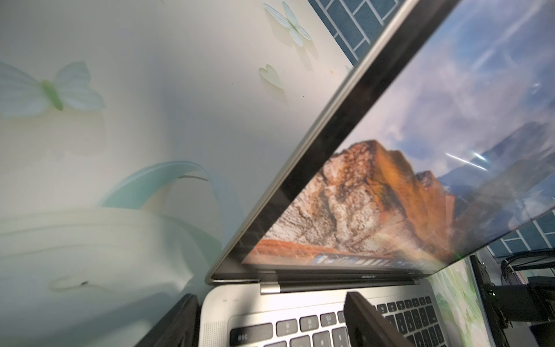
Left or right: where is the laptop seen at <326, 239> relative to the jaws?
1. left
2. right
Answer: 2
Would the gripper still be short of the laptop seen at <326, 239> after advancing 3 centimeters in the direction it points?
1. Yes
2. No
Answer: 2
